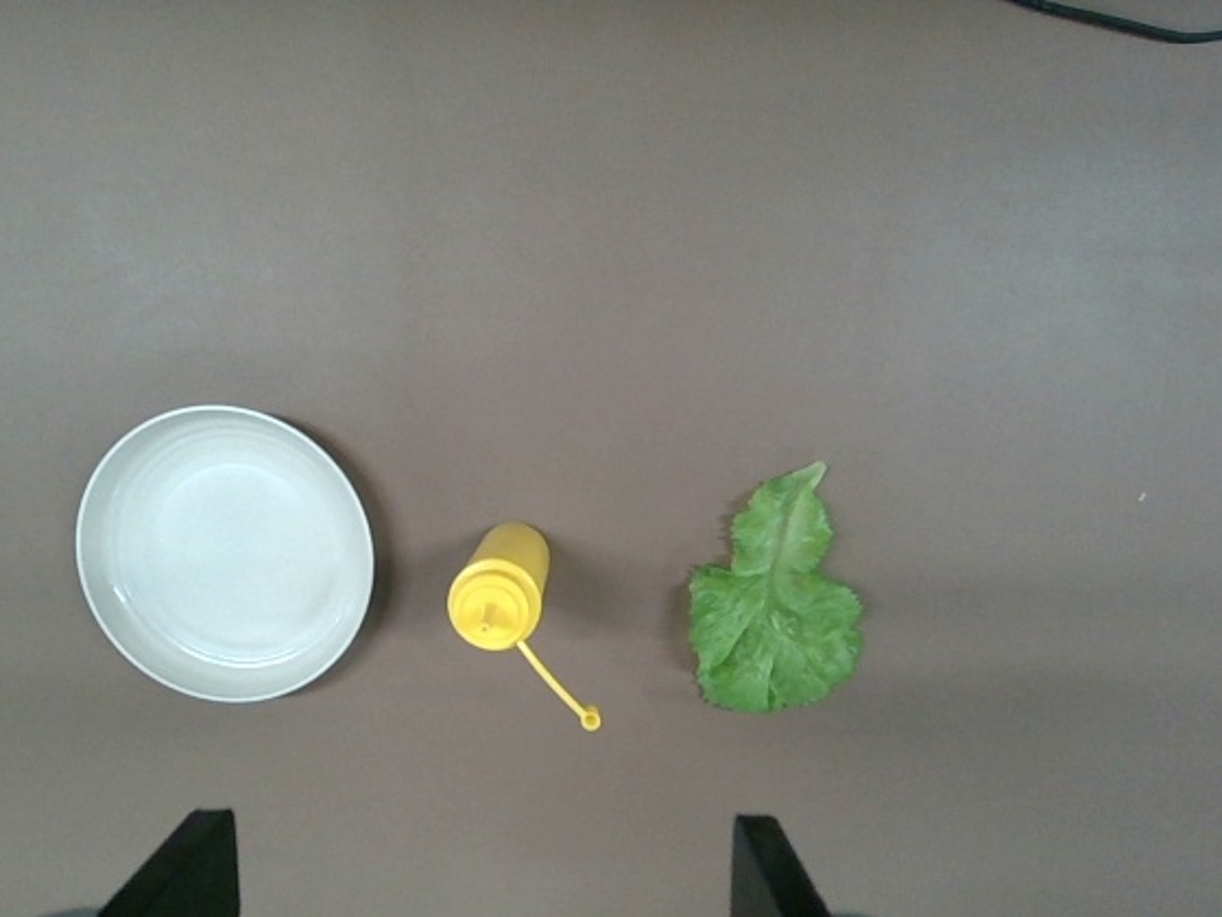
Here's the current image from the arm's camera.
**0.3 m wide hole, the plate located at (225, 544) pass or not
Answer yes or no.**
Yes.

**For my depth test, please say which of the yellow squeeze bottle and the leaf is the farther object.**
The leaf.

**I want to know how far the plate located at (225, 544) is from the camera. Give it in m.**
0.569 m.

